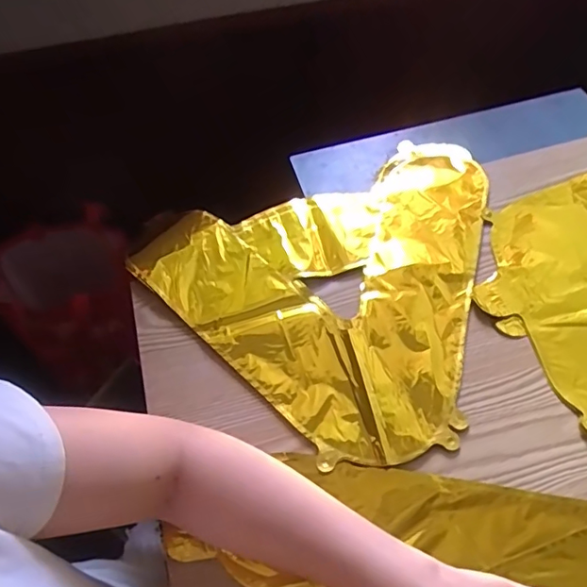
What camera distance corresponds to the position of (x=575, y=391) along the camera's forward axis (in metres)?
0.470

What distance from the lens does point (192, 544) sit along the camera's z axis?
1.372 feet

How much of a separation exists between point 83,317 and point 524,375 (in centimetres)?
86.5

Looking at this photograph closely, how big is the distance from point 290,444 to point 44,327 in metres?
0.794

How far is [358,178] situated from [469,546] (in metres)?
0.425

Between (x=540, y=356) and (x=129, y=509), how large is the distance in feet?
1.215

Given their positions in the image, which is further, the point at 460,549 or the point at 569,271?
the point at 569,271

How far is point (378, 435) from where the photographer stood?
456 millimetres

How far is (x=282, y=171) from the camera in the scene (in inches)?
57.06

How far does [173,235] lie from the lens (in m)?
0.585

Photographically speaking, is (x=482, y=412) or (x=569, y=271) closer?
(x=482, y=412)

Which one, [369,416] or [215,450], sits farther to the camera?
[369,416]

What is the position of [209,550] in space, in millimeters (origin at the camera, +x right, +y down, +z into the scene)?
(-65, 199, 418)

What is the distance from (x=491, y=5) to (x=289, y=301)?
802 mm

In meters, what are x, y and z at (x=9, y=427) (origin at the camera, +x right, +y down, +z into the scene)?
(-0.151, 0.072, 0.287)

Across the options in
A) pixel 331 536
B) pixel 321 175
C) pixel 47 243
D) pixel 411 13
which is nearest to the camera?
pixel 331 536

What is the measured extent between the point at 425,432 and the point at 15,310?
894 mm

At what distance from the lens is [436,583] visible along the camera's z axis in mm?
357

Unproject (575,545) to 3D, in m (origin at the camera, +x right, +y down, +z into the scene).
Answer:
(0.212, 0.190, 0.405)

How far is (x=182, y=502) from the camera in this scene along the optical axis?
378 millimetres

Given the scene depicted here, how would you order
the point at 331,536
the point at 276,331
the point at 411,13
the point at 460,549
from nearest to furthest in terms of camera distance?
the point at 331,536, the point at 460,549, the point at 276,331, the point at 411,13

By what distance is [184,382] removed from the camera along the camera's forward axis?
19.60 inches

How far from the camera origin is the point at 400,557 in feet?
1.190
